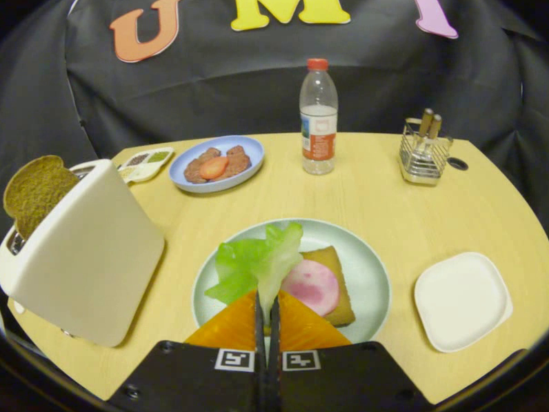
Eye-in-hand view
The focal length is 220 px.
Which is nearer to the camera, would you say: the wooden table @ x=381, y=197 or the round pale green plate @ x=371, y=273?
round pale green plate

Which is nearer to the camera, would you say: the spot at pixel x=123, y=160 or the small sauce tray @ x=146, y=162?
small sauce tray @ x=146, y=162

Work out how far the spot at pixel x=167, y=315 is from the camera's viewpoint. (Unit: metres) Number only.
0.21

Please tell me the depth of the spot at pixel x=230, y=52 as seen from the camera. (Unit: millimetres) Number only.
484

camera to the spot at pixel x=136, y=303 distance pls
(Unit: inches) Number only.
8

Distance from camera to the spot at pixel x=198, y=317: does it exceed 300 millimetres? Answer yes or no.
no

